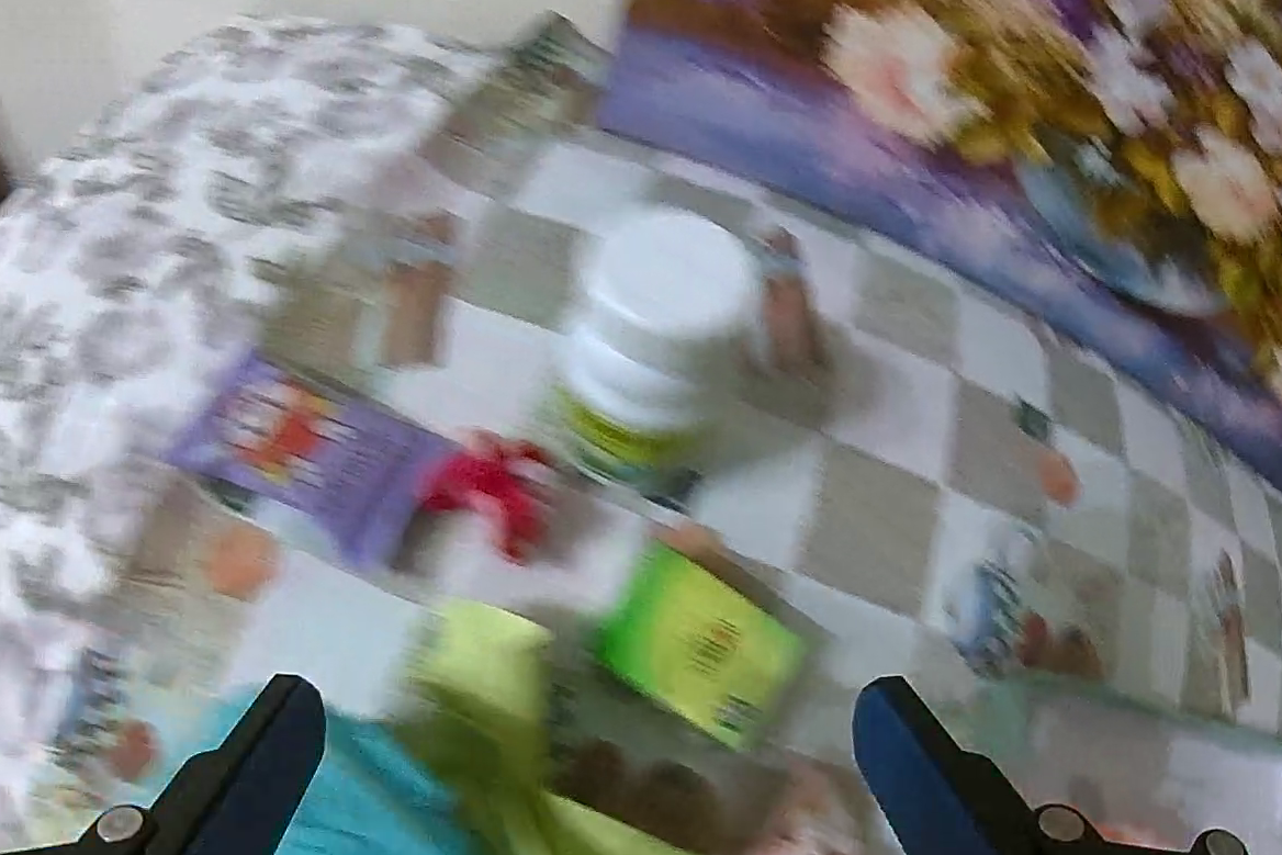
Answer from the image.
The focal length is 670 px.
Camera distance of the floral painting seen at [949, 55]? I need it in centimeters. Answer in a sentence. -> Along the camera's viewing axis, the floral painting seen at [949, 55] is 25.0 cm out.
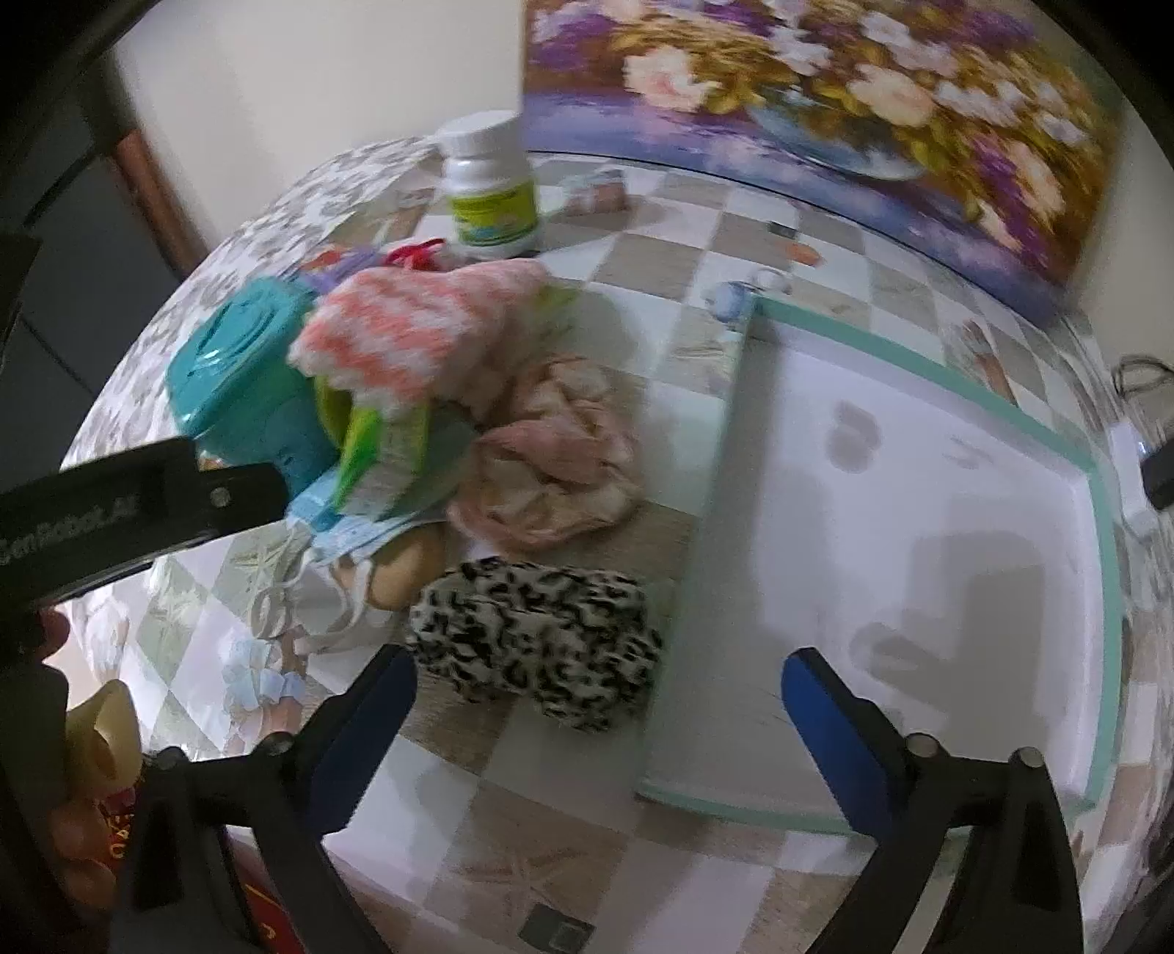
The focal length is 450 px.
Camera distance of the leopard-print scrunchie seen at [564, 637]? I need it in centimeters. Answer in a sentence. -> Along the camera's viewing axis, the leopard-print scrunchie seen at [564, 637] is 14.3 cm out.
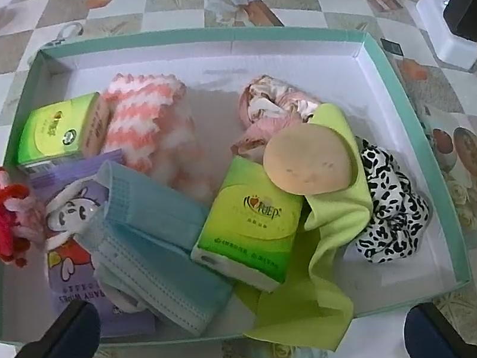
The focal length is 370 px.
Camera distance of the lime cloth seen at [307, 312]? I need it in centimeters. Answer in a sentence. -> Along the camera's viewing axis, the lime cloth seen at [307, 312] is 19.4 cm out.
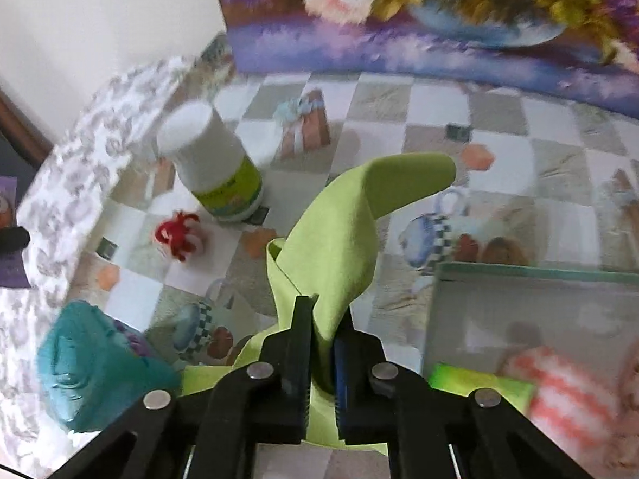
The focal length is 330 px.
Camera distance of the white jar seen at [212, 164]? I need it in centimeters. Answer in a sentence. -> Along the camera's viewing axis, the white jar seen at [212, 164] is 23.6 cm out.
